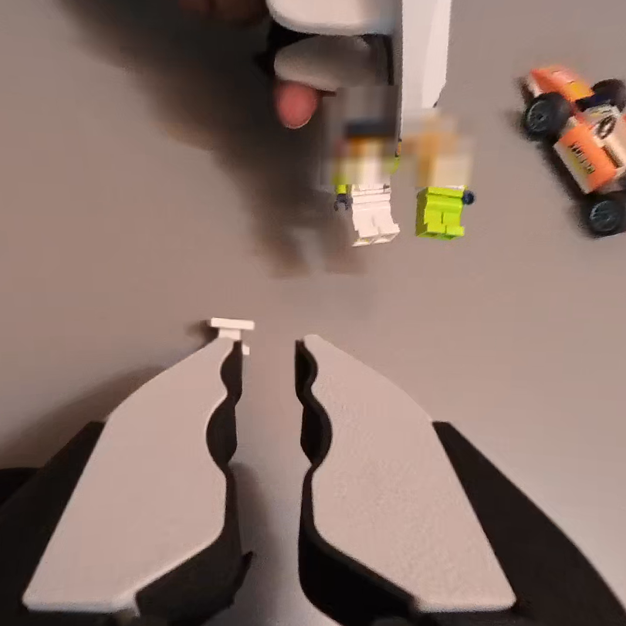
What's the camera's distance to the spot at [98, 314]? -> 17.8 centimeters
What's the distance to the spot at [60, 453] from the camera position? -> 8.1 centimeters
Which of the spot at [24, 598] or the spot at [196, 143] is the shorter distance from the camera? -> the spot at [24, 598]
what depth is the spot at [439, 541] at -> 6.9 centimeters
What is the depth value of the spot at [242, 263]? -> 20.4 centimeters
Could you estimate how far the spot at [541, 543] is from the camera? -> 7.0 centimeters
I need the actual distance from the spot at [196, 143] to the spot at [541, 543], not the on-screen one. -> 21.0 centimeters
